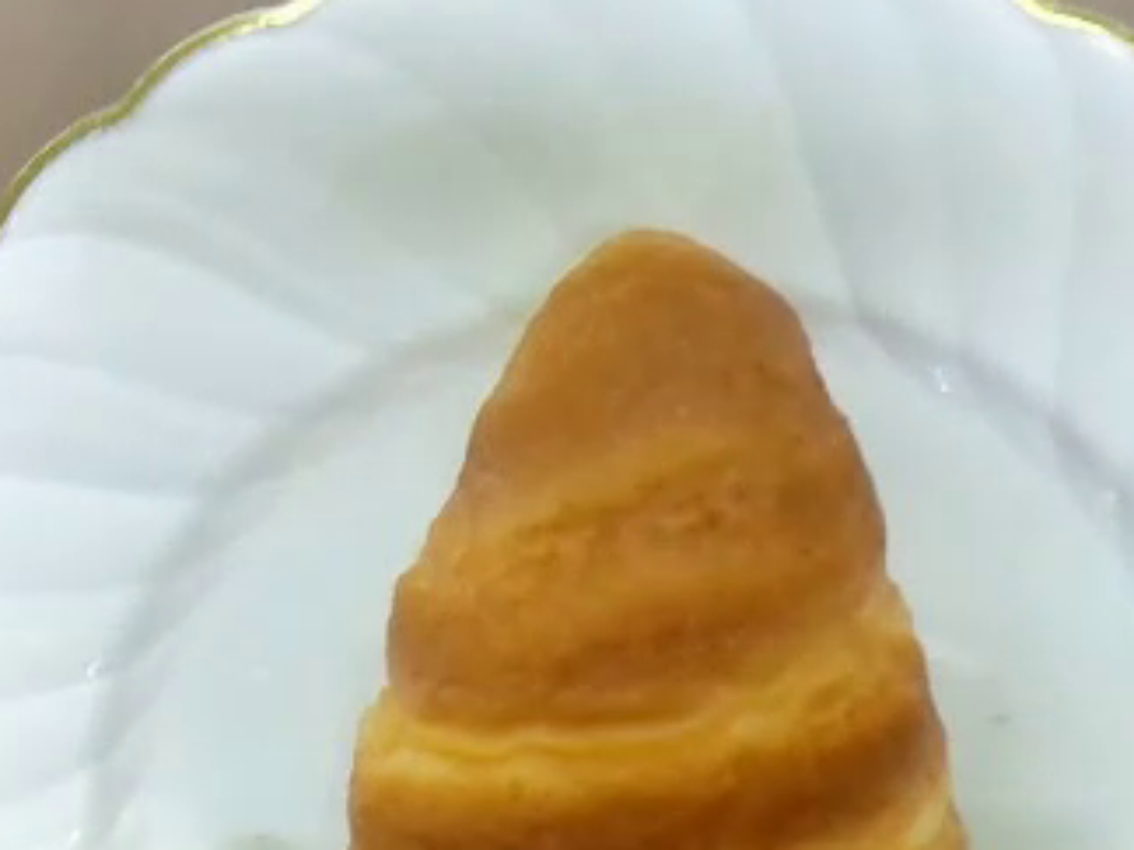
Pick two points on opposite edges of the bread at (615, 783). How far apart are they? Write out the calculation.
Physical span ≈ 6.0 cm
Endpoints: (358, 754), (956, 822)
Span in pixels = sqrt((956 - 358)^2 + (822 - 754)^2) = 602 px
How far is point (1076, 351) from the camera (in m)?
0.128
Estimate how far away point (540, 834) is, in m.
0.113
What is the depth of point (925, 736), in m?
0.121
